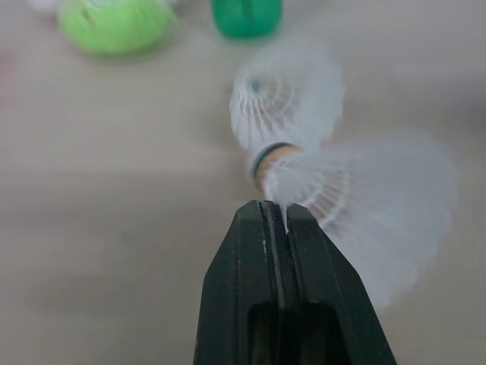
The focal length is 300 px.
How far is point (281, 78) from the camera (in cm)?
18.5
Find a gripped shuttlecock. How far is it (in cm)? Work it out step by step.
Location: (103, 26)
Edge pixels: (61, 27), (169, 27)
Apparent span = 169 - 61 = 108 px
Real span ≈ 10.1 cm
Distance from the camera = focal length · real span / apparent span = 300 · 10.1 / 108 = 28.1 cm
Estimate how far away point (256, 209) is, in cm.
8.2
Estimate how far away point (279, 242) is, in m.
0.07
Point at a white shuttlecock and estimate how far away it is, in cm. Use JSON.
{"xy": [287, 95], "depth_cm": 18.0}
